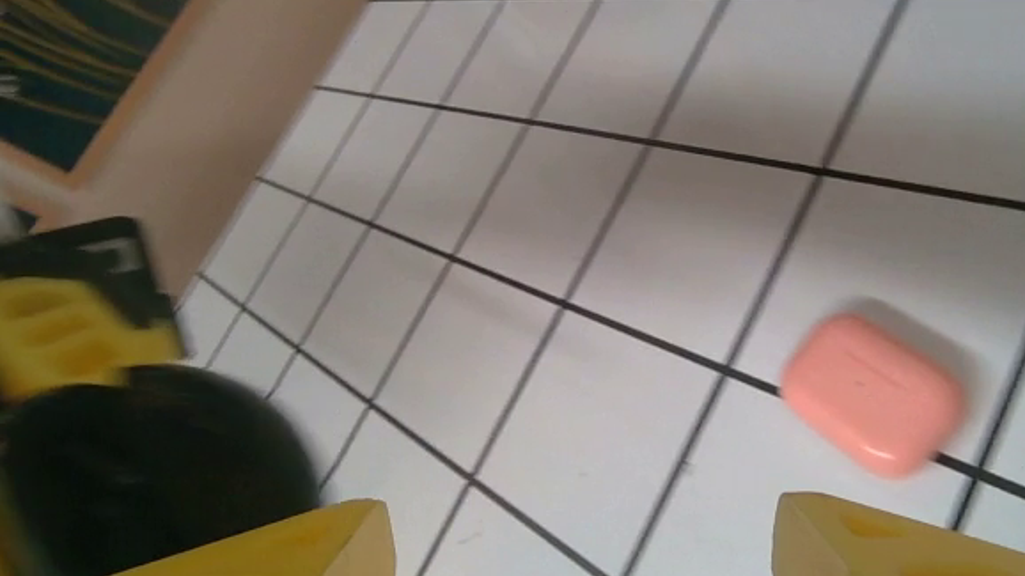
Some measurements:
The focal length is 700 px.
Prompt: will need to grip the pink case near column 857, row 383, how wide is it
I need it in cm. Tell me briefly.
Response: The real-world width of the pink case near column 857, row 383 is close to 6cm.

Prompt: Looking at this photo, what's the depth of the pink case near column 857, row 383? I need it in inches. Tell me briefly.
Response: The pink case near column 857, row 383 sits 10in from the camera.

